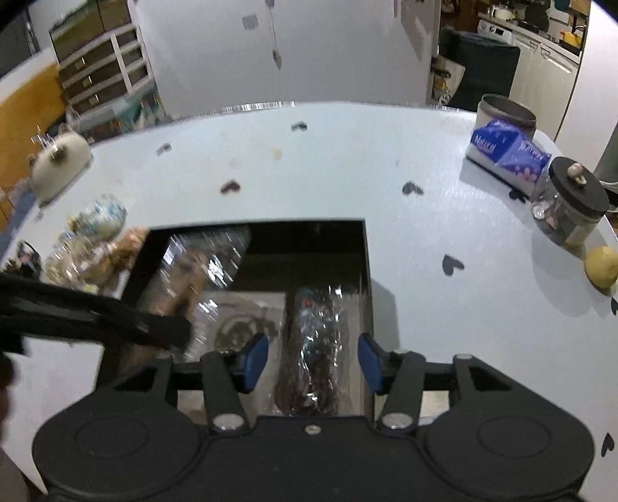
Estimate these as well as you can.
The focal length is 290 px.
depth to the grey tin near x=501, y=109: 37.0 cm.
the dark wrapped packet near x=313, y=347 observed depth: 22.2 cm.
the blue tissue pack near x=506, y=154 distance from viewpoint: 30.4 cm.
